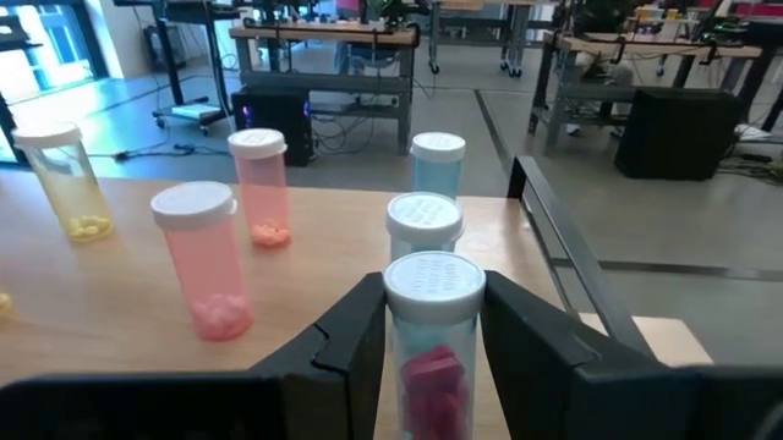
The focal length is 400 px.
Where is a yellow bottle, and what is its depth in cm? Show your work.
Position in the image: (53, 147)
Endpoints: (44, 127), (85, 241)
Span in the image = √((85 − 44)² + (241 − 127)²) = 121 px
Physical span ≈ 6.4 cm
Distance = focal length × physical span / span in the image = 400 × 6.4 / 121 = 21.2 cm
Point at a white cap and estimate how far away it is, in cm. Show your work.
Position in the image: (433, 280)
Endpoints: (385, 288), (483, 288)
Span in the image = 483 − 385 = 98 px
Physical span ≈ 2.4 cm
Distance = focal length × physical span / span in the image = 400 × 2.4 / 98 = 9.8 cm
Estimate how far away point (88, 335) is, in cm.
16.3
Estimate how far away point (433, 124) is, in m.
3.691
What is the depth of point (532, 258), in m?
0.222
